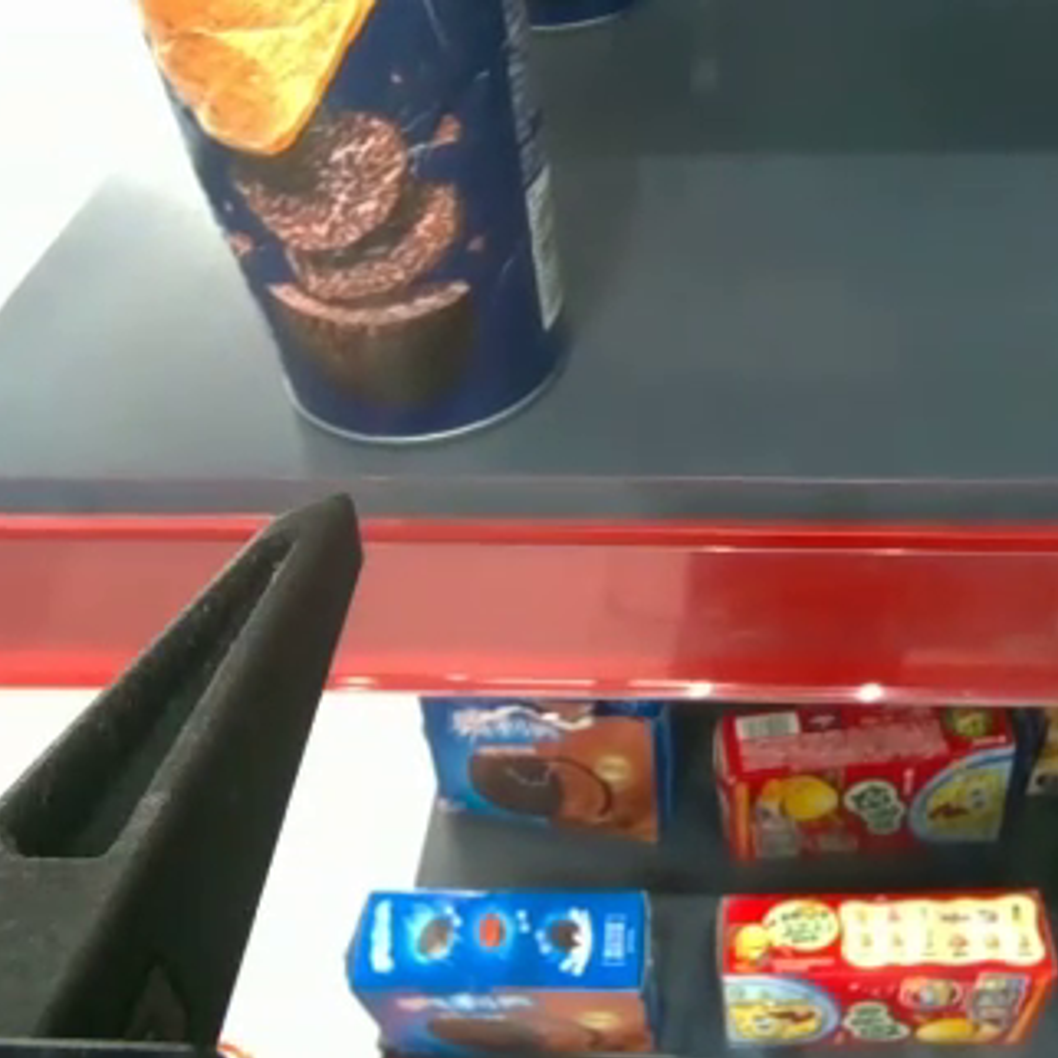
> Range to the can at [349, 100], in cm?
17.2 cm
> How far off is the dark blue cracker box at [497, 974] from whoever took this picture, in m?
0.474 m
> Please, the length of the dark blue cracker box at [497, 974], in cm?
13.4 cm
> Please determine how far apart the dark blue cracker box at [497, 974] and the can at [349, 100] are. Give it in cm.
39.0 cm
